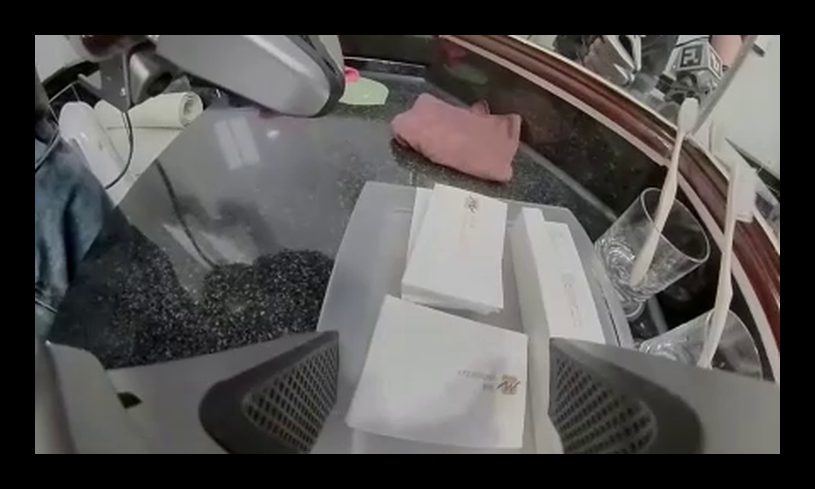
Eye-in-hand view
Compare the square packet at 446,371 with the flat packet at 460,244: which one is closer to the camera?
the square packet

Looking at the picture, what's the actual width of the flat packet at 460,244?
~2.2 inches

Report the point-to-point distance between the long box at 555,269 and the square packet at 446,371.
~3.6 inches

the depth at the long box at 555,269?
~6.1 inches

